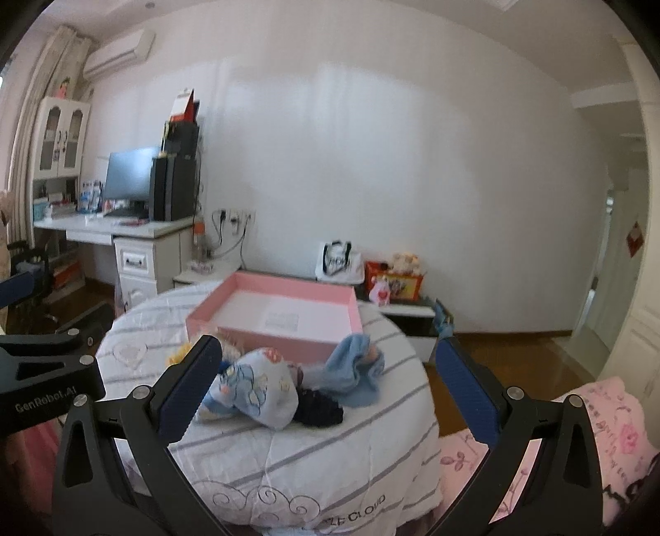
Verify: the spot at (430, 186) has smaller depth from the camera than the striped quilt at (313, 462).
No.
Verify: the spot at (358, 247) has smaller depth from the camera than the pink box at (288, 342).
No.
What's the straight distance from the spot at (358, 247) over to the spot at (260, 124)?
116.1 centimeters.
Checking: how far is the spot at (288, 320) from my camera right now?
47.8 centimeters.
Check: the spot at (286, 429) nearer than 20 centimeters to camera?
No.
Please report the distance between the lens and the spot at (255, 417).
21.9 centimeters.
